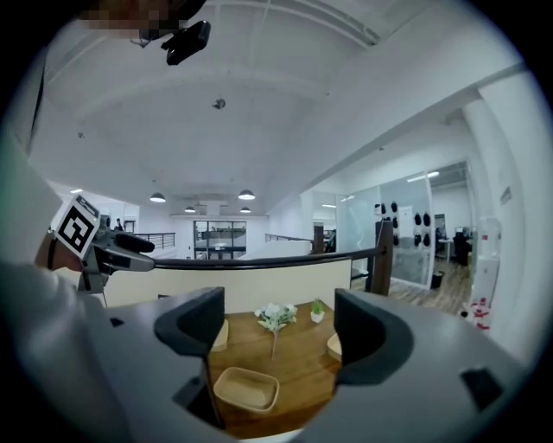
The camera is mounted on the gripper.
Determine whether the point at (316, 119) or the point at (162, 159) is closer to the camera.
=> point at (316, 119)
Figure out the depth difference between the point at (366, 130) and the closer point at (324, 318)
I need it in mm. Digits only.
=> 544
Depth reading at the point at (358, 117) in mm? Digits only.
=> 1188
